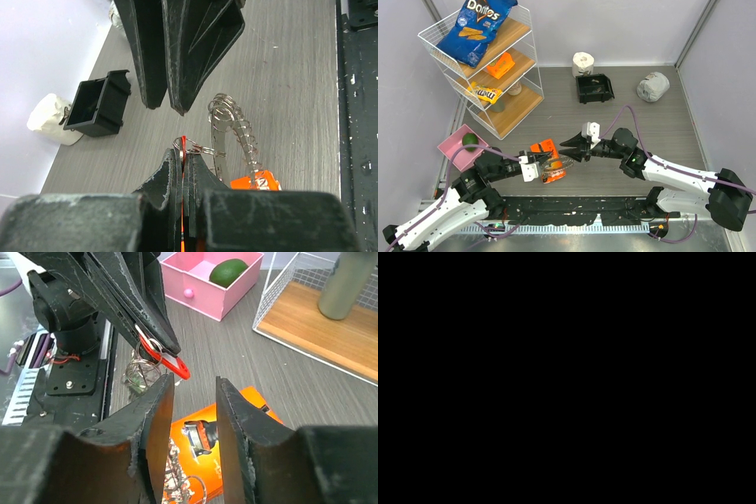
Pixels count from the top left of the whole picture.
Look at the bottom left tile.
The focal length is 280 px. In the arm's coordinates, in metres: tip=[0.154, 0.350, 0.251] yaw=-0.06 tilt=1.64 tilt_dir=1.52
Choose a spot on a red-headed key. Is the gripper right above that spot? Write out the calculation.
Red-headed key: pixel (175, 365)
Where the gripper would land: (183, 502)
Error right in the picture ≈ -0.011 m
Error up in the picture ≈ 0.021 m
Picture right, in the arm's axes = (cos(yaw), sin(yaw)) = (cos(-0.06), sin(-0.06)) = (0.998, -0.060)
Picture up, in the arm's axes = (-sin(yaw), cos(yaw)) = (0.060, 0.998)
Move = error right · picture right + error up · picture up = -0.011 · (0.998, -0.060) + 0.021 · (0.060, 0.998) = (-0.010, 0.022) m
Goal = tip + move = (0.154, 0.350) + (-0.010, 0.022) = (0.144, 0.372) m
Length of the move = √((-0.010)² + 0.022²) = 0.024 m
Lined up (within 0.02 m)? 0.024 ≥ 0.02, so no
